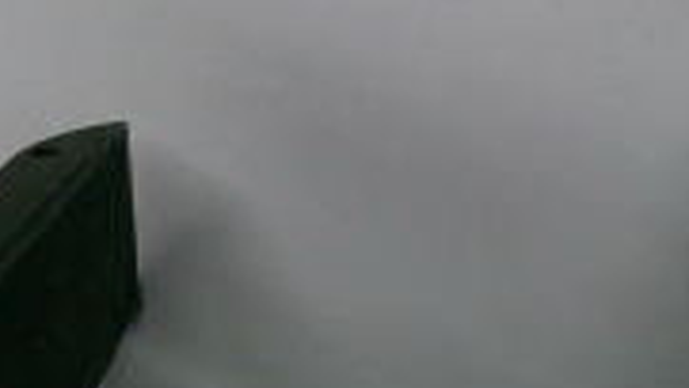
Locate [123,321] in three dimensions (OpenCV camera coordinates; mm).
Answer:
(-26, 15, 99)

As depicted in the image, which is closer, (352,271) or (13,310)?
(13,310)

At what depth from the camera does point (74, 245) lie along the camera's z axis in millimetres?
73

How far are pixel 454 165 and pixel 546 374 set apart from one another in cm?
2.8

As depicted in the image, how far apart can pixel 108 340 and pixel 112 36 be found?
48mm

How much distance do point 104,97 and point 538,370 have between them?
6.7 cm

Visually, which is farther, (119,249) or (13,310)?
(119,249)

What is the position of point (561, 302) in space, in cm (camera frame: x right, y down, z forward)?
(2.6, 1.3, 10.1)

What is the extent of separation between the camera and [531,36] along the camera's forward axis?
11.7 centimetres

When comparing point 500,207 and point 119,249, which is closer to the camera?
point 119,249

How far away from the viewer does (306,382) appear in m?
0.10

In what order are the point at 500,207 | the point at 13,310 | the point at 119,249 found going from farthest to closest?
the point at 500,207
the point at 119,249
the point at 13,310

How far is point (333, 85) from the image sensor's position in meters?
0.12

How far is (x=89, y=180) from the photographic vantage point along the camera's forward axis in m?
0.07

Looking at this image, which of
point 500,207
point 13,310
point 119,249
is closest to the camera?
point 13,310

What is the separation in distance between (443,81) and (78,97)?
0.167 ft

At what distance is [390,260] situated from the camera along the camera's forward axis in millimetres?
104

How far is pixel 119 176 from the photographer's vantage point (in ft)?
0.28

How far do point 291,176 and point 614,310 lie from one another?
4.3 centimetres

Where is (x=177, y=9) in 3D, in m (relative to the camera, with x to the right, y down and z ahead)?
(-0.025, -0.027, 0.121)

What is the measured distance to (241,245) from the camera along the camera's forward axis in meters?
0.11

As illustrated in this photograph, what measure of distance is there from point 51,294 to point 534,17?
0.260 ft

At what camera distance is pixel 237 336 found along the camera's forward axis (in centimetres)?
10.1
